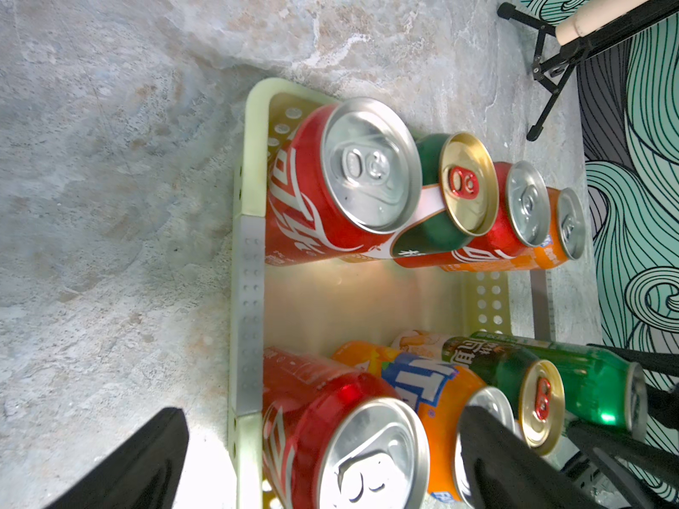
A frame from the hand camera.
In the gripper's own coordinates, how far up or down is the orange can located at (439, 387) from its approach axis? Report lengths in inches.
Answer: 1.3 in down
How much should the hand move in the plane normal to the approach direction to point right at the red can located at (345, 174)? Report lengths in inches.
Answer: 0.4 in right and 2.6 in up
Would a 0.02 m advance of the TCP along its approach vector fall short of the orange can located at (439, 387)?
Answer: yes
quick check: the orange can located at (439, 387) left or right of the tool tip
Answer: right
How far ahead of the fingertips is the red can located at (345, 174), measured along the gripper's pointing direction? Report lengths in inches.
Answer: 2.0 in
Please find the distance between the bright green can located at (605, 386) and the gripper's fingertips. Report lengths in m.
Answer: 0.214 m
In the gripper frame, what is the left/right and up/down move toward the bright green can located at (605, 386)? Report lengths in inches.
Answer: 7.5 in right and 2.7 in down
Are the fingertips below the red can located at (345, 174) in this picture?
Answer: yes
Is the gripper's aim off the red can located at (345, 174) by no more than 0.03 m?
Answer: no
